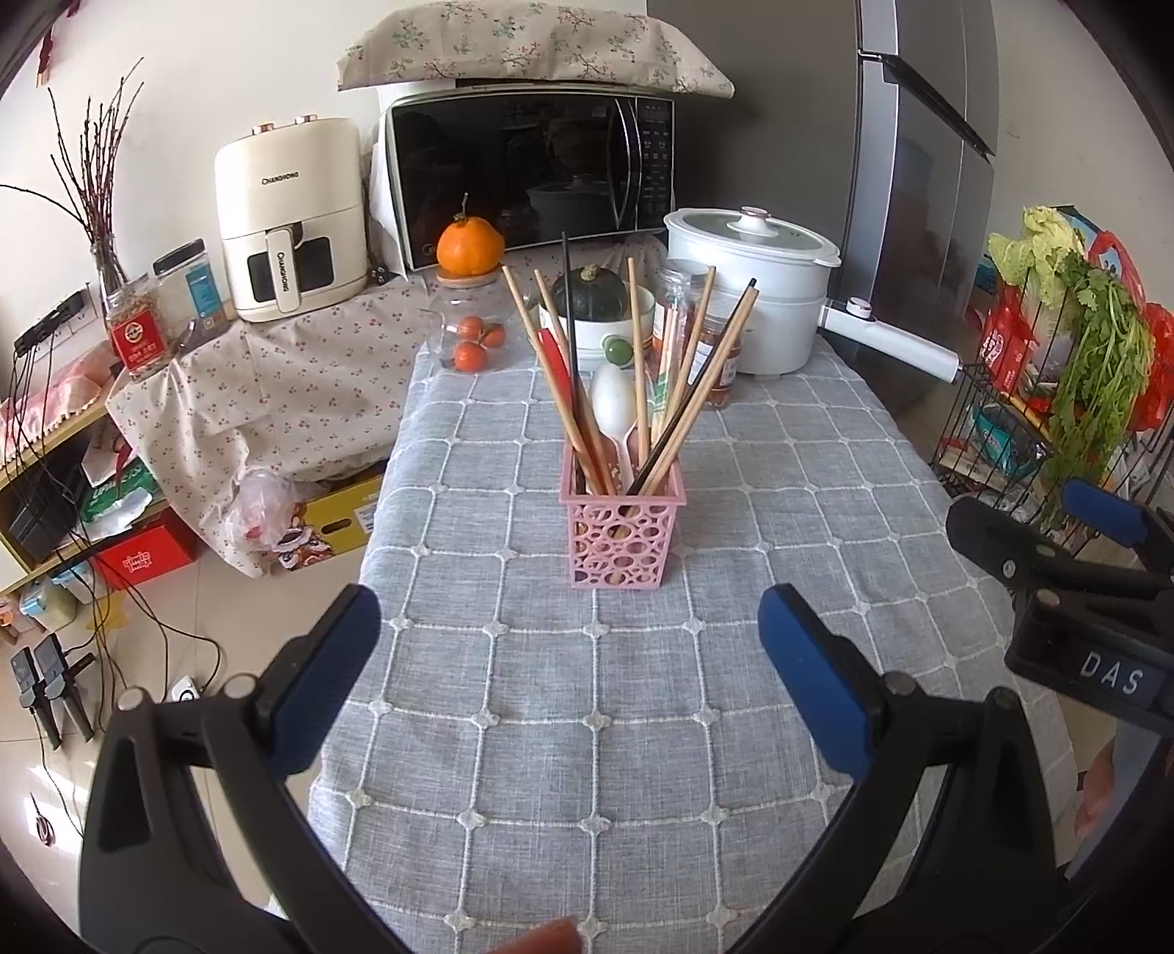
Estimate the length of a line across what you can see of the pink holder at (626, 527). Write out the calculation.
Actual size ≈ 7.0 cm
Opposite edges: (567, 517), (673, 533)
Apparent size = √((673 - 567)² + (533 - 517)²) = 107 px
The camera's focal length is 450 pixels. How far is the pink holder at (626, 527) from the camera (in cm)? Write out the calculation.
Depth = focal length · actual size / apparent size = 450 · 7.0 / 107 = 29.4 cm
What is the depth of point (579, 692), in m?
0.27
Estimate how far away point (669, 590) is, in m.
0.32
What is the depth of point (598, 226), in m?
0.65
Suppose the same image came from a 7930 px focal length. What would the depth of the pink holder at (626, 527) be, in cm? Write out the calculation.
Depth = focal length · actual size / apparent size = 7930 · 7.0 / 107 = 518.8 cm
